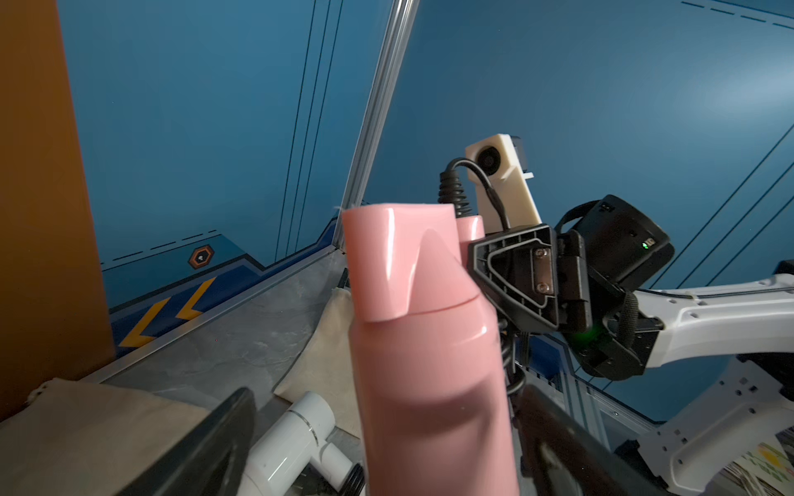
| the pink hair dryer distance along gripper axis (meters) | 0.006 |
| the pink hair dryer up/down from approach axis (gripper frame) (meters; count down as positive) | -0.015 |
